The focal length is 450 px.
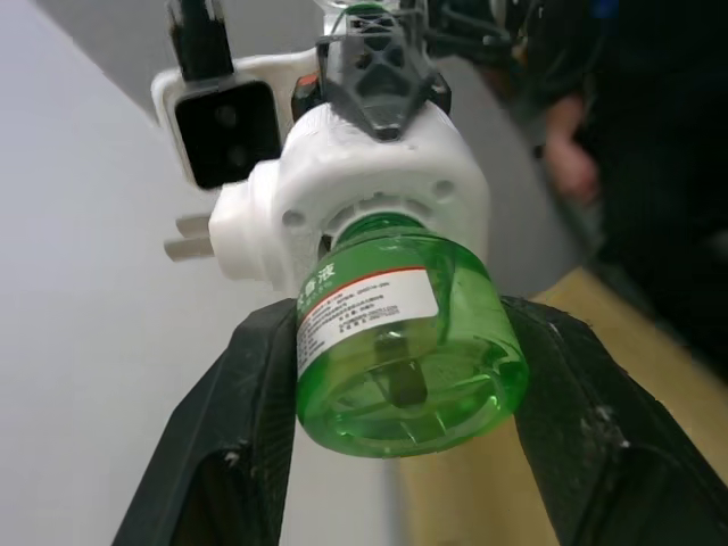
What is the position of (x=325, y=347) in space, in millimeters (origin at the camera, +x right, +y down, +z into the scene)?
(-6, 13, 74)

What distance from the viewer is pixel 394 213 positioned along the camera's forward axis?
4.19 inches

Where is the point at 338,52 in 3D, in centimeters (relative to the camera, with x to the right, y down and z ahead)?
(-0.7, -6.0, 12.3)

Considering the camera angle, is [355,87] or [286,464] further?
[355,87]

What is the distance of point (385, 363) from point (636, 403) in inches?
1.45

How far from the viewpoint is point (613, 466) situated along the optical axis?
6.0 centimetres

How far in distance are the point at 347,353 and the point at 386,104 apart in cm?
6.5

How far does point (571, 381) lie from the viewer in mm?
67

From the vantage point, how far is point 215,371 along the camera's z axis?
6.9cm

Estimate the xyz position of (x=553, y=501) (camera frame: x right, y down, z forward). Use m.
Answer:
(0.031, 0.037, 0.071)

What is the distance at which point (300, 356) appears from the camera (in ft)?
0.260

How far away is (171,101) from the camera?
176 millimetres

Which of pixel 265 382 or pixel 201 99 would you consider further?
pixel 201 99

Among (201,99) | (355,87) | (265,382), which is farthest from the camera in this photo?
(201,99)

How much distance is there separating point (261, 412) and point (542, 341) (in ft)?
0.156

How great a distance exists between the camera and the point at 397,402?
0.078 m

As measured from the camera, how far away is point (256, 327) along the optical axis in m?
0.078

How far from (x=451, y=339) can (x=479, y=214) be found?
2.00 inches

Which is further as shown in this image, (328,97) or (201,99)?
(201,99)

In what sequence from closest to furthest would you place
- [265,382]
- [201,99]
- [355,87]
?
1. [265,382]
2. [355,87]
3. [201,99]

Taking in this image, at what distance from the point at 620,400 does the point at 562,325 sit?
0.053ft

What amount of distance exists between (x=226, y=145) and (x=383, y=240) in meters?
0.132

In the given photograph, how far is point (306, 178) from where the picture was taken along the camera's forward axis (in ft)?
0.335
